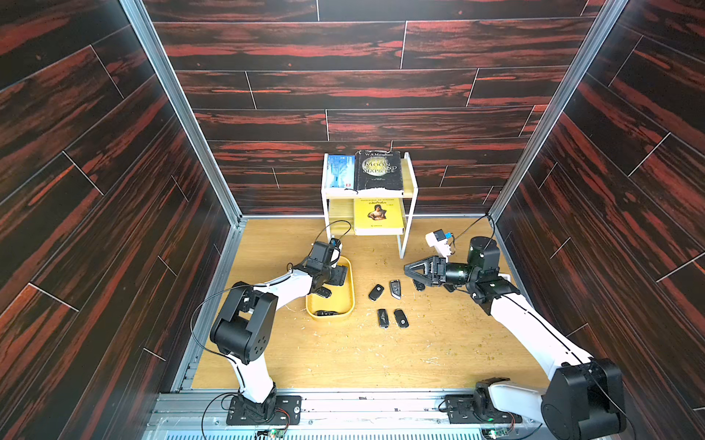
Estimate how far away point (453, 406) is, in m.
0.751
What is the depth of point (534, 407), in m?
0.511
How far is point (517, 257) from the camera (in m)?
1.093
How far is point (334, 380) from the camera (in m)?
0.808
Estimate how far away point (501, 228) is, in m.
1.248
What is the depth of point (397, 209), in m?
0.988
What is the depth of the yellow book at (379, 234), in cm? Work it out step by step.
Edge pixels: (355, 235), (403, 233)
True span: about 16.9 cm
Span in pixels = sqrt((403 - 355)^2 + (235 - 233)^2) = 48 px
Focal length: about 270 px
Depth = focal length * true span / span in pixels = 270 * 16.9 / 48 = 95.1 cm
